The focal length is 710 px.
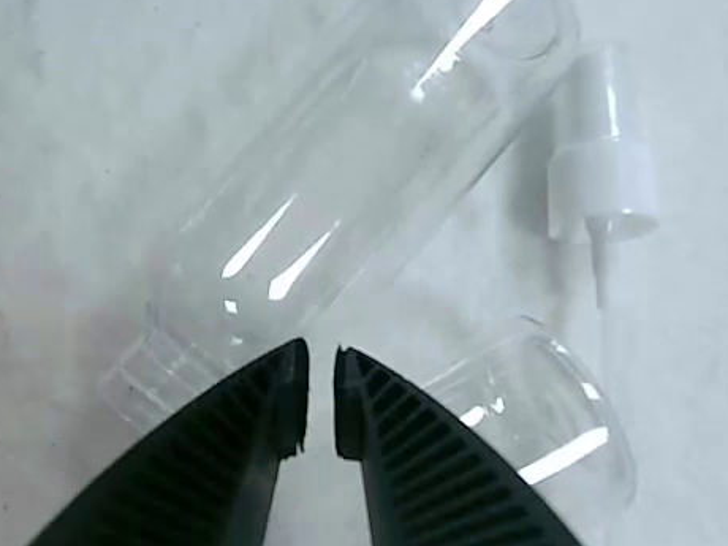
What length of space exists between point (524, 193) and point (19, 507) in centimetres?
13.3

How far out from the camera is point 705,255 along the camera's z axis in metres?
0.174

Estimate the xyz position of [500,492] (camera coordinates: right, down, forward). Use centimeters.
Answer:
(1.9, 3.0, 9.6)

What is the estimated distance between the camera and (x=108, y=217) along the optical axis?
0.543 ft

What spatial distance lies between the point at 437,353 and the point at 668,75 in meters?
0.094

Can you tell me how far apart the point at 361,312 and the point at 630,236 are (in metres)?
0.067

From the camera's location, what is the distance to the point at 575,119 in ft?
0.589

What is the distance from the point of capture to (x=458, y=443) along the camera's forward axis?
0.107 meters

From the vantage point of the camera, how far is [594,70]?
18.3 cm

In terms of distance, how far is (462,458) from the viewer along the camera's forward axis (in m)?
0.104

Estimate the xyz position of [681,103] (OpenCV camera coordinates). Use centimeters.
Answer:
(8.0, -4.3, 18.3)

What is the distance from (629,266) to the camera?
0.172 m

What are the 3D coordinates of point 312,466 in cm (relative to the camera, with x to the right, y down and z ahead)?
(-1.1, 4.3, 15.7)

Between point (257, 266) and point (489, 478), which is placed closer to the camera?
point (489, 478)

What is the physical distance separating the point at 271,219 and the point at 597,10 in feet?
0.331

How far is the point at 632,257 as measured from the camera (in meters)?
0.173

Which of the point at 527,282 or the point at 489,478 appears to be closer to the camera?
the point at 489,478

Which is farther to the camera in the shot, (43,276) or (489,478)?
(43,276)

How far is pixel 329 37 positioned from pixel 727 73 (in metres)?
0.102

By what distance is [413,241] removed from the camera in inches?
6.67

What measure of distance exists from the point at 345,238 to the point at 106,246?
5.5cm
